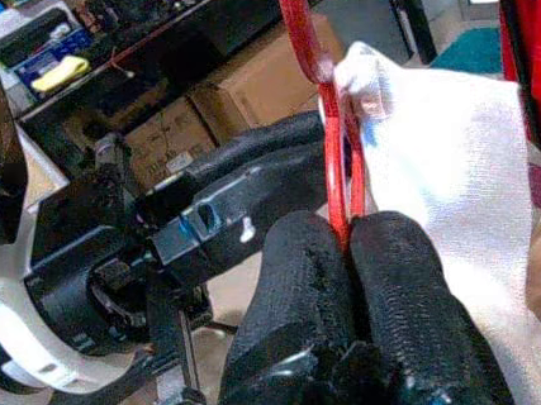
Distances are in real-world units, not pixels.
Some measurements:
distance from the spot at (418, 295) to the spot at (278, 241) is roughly 2.5cm
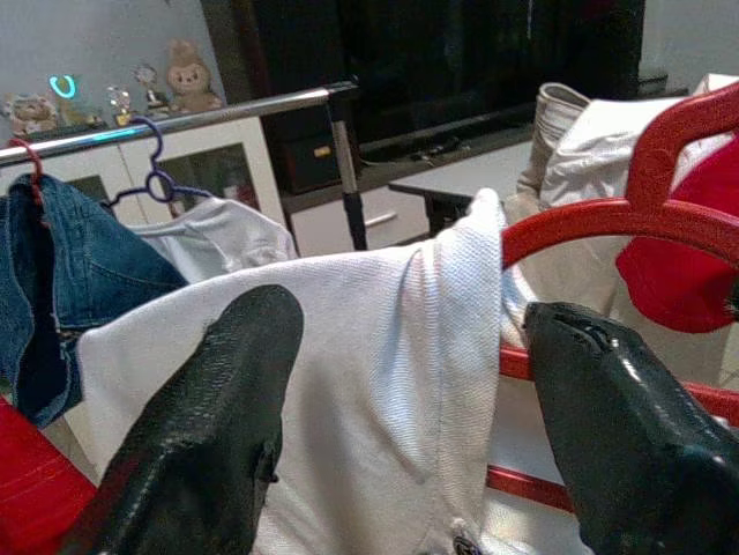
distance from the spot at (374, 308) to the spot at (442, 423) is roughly 3.3cm
